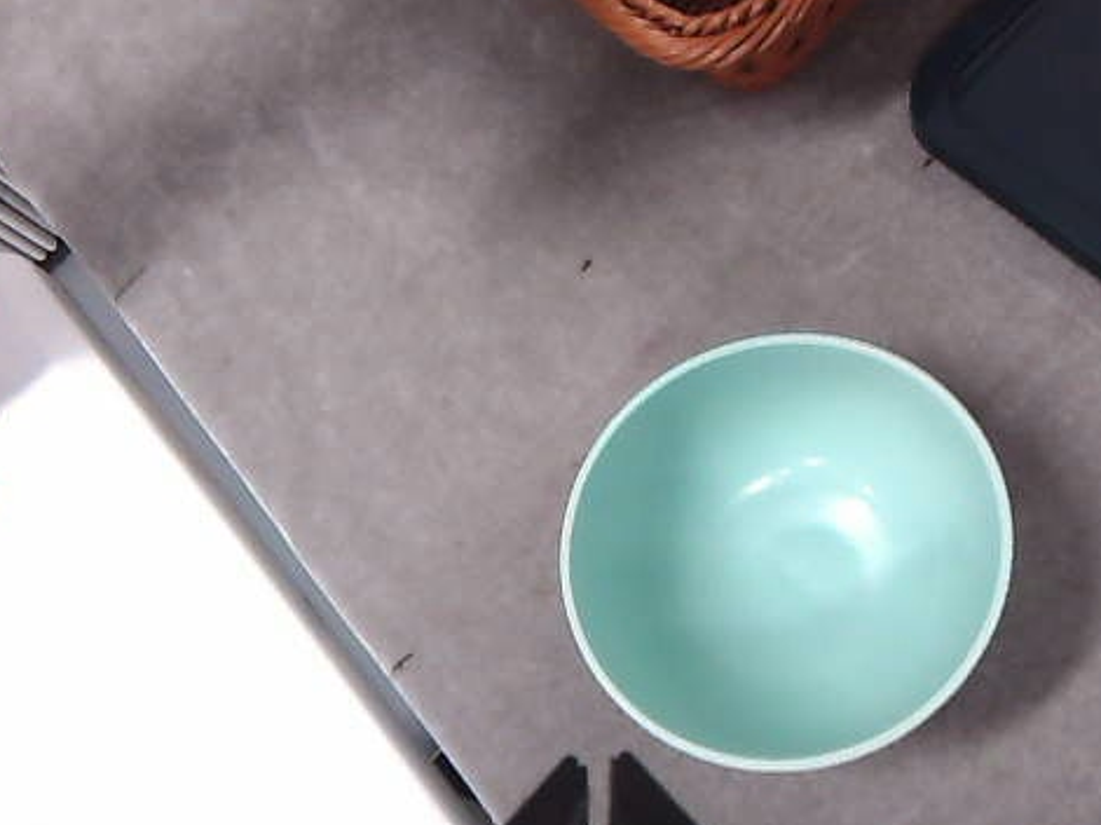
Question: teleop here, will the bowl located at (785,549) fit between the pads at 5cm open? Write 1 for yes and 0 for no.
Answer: 0

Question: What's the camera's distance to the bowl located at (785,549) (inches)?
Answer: 12.9

